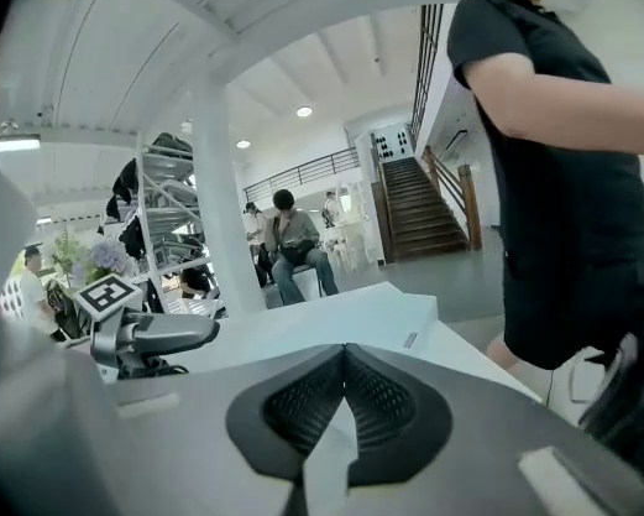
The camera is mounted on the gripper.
* **estimated depth of the spot at pixel (x=288, y=204):** 1.7 meters
* **measured depth of the spot at pixel (x=488, y=265):** 1.5 meters
* **range to the spot at pixel (x=399, y=269):** 2.4 meters
* **d(the spot at pixel (x=399, y=269), the spot at pixel (x=263, y=94)):** 7.2 meters
* **the spot at pixel (x=263, y=94) camera depth:** 5.2 meters
* **range the spot at pixel (x=258, y=109) to the spot at pixel (x=288, y=204):** 7.0 meters
* **the spot at pixel (x=386, y=105) distance to camera:** 5.3 meters
* **camera range to the spot at pixel (x=258, y=109):** 6.0 meters
